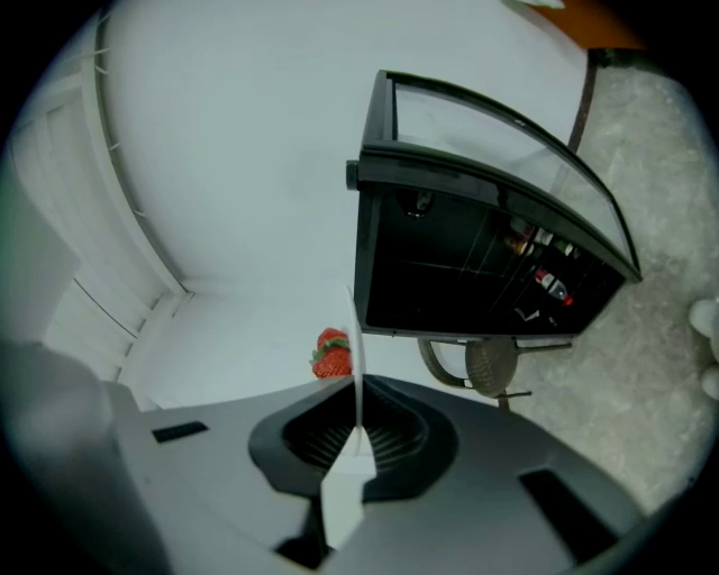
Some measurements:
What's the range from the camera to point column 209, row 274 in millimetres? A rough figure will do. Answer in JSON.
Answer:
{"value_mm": 1108}
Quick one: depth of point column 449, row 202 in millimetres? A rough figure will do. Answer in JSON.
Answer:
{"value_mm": 452}
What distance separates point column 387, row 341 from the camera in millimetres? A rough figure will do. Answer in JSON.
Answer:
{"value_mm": 1035}
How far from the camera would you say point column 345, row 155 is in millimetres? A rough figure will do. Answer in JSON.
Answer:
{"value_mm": 599}
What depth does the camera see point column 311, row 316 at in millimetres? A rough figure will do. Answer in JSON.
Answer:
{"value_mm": 1130}
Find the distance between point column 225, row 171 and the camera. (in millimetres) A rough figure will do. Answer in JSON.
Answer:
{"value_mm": 605}
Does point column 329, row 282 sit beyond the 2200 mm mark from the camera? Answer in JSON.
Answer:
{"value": false}
